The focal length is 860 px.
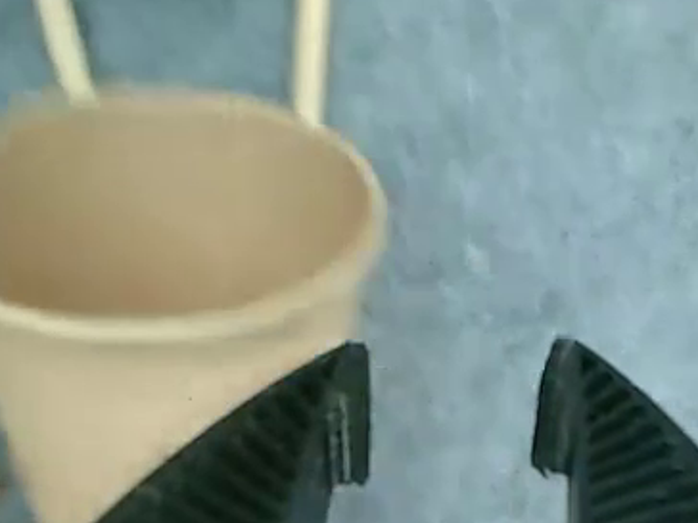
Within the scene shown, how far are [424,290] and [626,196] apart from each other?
0.163 ft

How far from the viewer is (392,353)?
0.205m

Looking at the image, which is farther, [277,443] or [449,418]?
[449,418]

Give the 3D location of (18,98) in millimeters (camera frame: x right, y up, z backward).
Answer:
(-68, 34, -186)

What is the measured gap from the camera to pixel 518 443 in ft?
0.696

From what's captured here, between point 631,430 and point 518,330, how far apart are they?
9.2 cm

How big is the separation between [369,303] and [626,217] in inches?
2.41

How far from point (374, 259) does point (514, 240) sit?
0.032 meters

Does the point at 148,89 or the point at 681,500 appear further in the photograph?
the point at 148,89

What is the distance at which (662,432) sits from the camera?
0.108 meters

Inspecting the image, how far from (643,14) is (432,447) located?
0.113 m

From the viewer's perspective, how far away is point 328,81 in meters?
0.179

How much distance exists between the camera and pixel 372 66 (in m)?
0.176

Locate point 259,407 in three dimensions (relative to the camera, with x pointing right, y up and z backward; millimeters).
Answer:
(-12, -19, -117)

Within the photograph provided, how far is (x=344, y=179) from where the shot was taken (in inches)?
7.30

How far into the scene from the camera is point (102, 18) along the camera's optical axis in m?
0.177

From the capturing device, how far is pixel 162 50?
179mm

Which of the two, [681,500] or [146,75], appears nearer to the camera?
[681,500]

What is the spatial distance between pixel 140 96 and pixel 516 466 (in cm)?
12.4

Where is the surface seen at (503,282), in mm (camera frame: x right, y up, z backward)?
(35, -5, -195)

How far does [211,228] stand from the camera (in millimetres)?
193
